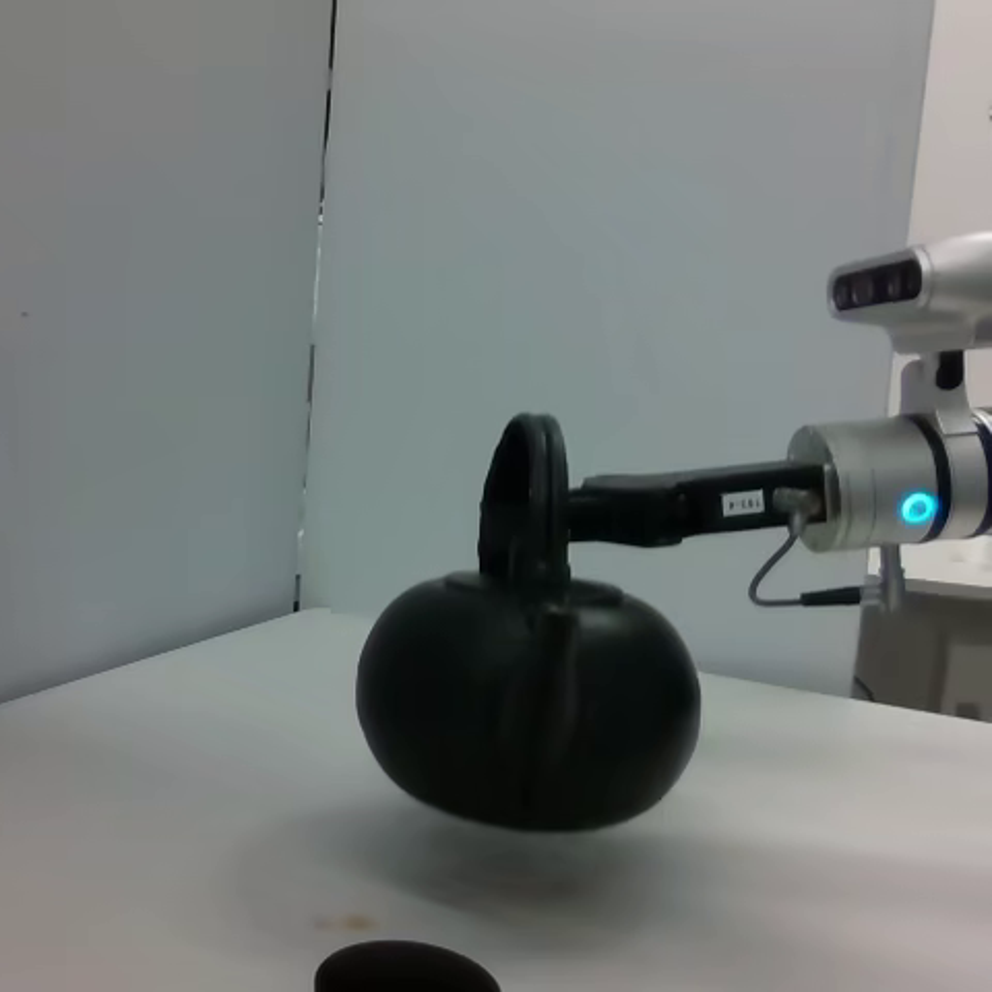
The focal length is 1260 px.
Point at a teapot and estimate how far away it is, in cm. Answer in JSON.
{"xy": [525, 699], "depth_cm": 42.3}
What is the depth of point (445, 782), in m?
0.442
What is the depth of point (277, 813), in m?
0.545
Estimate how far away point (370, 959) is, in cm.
36.2
